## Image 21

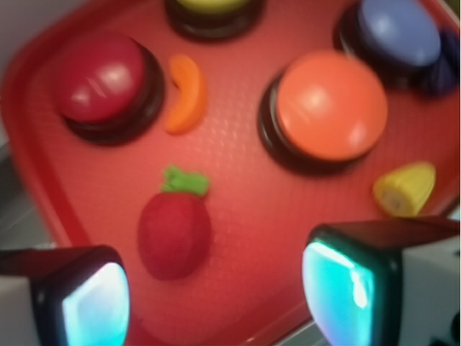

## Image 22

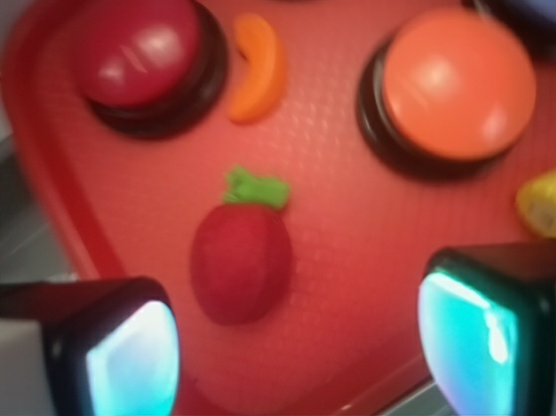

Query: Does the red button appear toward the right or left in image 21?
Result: right
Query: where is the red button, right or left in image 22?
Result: right
